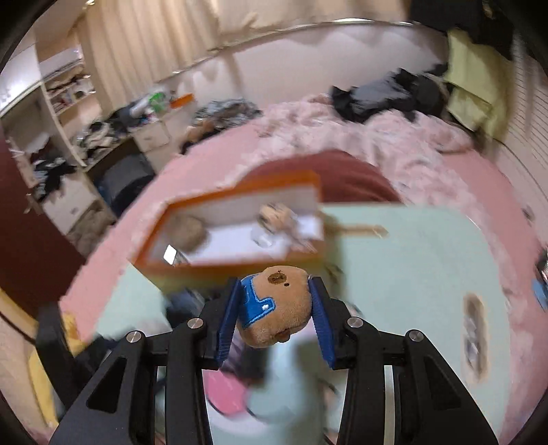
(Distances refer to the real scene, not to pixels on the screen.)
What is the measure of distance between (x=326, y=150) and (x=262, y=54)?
3.734ft

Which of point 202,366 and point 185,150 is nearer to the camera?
point 202,366

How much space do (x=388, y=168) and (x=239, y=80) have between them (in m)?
1.179

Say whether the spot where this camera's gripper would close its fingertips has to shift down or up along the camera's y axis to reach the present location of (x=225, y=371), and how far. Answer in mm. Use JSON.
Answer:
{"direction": "down", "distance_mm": 107}

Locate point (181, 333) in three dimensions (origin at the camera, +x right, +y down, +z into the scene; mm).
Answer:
(-36, 41, 70)

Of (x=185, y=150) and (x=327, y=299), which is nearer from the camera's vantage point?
(x=327, y=299)

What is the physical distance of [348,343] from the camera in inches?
2.73

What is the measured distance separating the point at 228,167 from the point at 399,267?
793mm

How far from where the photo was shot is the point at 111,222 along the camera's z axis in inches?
62.59

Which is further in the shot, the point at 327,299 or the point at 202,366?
the point at 327,299

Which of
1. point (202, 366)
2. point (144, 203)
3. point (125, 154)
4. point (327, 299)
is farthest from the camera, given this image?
point (125, 154)

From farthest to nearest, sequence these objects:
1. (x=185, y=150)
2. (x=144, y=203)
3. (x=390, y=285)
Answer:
(x=185, y=150)
(x=144, y=203)
(x=390, y=285)

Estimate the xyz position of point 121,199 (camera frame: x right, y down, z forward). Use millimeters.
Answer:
(-1286, -252, 1446)

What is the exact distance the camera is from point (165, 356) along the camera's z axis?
0.207 ft

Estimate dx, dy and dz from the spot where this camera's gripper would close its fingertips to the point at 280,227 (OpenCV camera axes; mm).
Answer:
(9, -38, 137)

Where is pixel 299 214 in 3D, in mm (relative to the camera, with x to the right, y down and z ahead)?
(38, -20, 297)

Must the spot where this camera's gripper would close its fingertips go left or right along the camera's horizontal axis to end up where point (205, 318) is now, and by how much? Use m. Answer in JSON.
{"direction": "left", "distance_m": 0.031}

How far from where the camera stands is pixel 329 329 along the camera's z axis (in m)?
0.077

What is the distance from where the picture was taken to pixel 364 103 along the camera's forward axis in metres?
0.792

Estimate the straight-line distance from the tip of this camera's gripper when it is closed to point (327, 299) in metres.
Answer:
0.041

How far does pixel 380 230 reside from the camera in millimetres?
246

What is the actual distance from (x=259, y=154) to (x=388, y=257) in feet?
2.066

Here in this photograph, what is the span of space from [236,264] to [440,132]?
909 millimetres

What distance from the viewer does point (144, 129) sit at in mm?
1192

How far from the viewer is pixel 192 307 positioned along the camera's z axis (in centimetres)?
19.5

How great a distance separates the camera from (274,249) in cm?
26.6

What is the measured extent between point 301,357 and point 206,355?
0.139 meters
